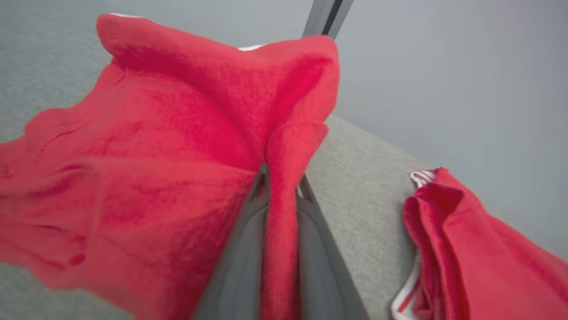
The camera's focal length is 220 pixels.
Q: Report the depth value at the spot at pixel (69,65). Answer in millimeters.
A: about 166 millimetres
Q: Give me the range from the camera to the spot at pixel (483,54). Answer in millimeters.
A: about 333 millimetres
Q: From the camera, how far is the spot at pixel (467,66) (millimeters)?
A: about 354 millimetres
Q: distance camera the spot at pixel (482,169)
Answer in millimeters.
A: about 473 millimetres
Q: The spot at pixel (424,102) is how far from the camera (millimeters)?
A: about 424 millimetres
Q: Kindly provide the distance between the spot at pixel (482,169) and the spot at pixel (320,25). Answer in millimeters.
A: about 475 millimetres
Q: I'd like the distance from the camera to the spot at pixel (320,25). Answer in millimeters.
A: about 400 millimetres
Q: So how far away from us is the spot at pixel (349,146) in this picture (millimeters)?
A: about 223 millimetres
